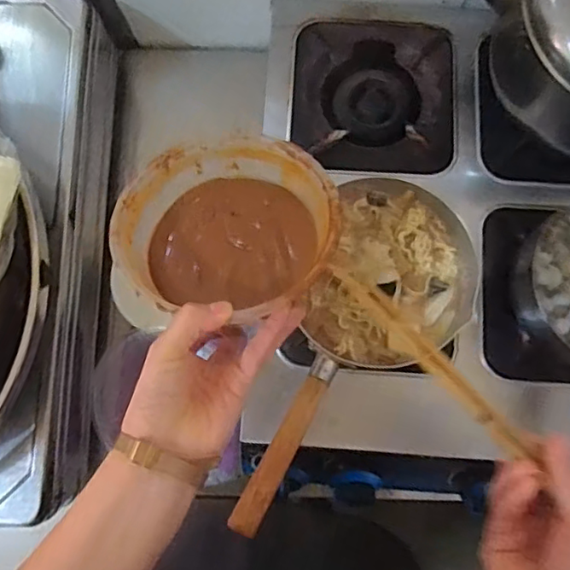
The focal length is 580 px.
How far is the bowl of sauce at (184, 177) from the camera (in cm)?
45.0
